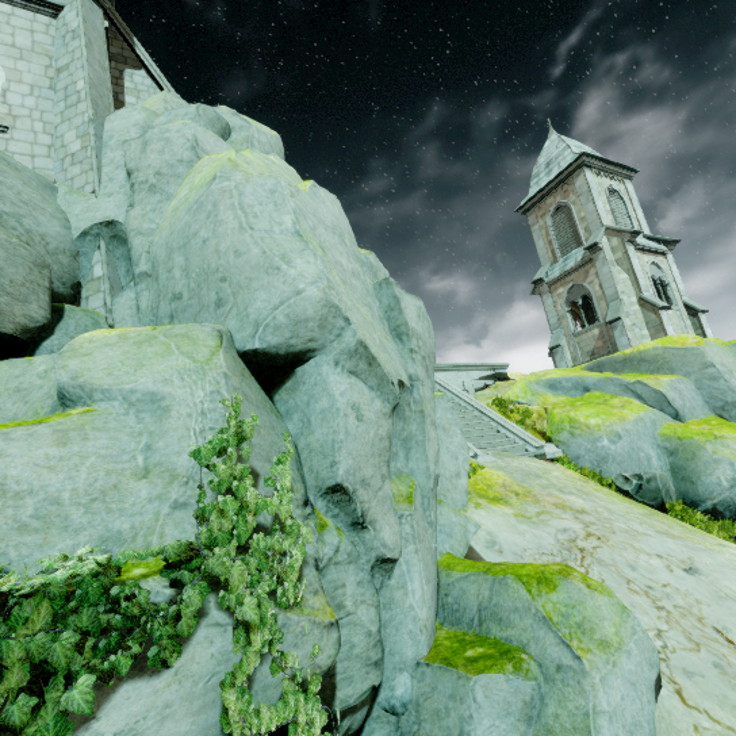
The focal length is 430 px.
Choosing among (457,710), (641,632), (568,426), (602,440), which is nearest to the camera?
(457,710)

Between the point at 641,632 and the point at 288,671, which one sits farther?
the point at 641,632

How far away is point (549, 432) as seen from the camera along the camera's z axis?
15106 mm

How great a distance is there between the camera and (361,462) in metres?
5.29

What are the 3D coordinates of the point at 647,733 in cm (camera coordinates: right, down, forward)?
(317, 416, 480)

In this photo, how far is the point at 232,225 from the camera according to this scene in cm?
564

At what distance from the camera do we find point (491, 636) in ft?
18.5

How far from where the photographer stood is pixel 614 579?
6893 millimetres

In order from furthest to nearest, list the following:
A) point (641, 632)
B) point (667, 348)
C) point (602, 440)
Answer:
point (667, 348) → point (602, 440) → point (641, 632)

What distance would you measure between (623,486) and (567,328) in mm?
19066

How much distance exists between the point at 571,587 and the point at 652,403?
12.9 m

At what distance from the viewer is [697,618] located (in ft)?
20.8

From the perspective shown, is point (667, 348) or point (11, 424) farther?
point (667, 348)

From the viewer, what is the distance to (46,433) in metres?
3.44

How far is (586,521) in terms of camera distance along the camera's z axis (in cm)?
854

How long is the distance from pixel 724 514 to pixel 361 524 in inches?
518

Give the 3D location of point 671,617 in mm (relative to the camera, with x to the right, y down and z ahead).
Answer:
(4429, 3644, 6219)

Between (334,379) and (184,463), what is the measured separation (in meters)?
2.12

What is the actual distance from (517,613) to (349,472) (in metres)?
2.94

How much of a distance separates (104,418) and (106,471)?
1.72 ft

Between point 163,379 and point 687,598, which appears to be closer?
point 163,379

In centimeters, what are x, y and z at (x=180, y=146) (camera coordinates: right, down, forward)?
(-398, -469, 933)

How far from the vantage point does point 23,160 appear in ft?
33.8
